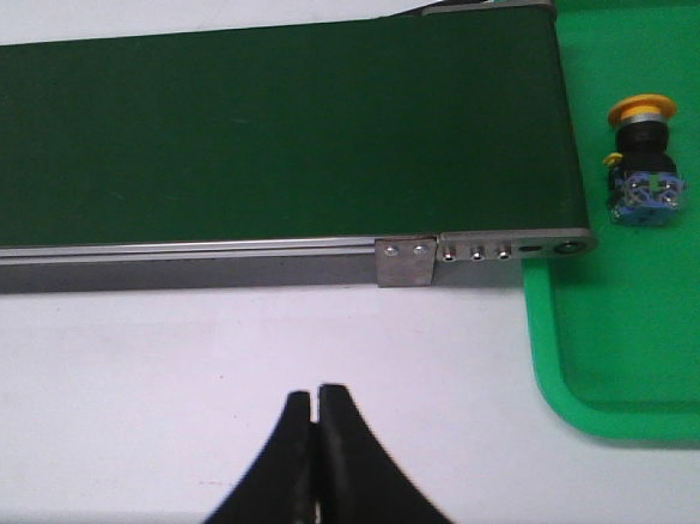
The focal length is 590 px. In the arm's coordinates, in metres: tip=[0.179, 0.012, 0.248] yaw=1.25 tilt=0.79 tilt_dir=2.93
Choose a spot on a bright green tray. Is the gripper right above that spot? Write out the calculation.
Bright green tray: pixel (613, 311)
Where the gripper would land: (373, 503)
Error right in the picture ≈ 0.147 m
Error up in the picture ≈ 0.105 m
Picture right, in the arm's axes = (cos(yaw), sin(yaw)) = (cos(1.25), sin(1.25)) = (0.315, 0.949)
Picture up, in the arm's axes = (-sin(yaw), cos(yaw)) = (-0.949, 0.315)
Move = error right * picture right + error up * picture up = 0.147 * (0.315, 0.949) + 0.105 * (-0.949, 0.315) = (-0.053, 0.173) m
New position = tip + move = (0.179, 0.012) + (-0.053, 0.173) = (0.126, 0.185) m
Distance to move = sqrt((-0.053)^2 + 0.173^2) = 0.181 m
Lined up (within 0.02 m)? 0.181 >= 0.02, so no
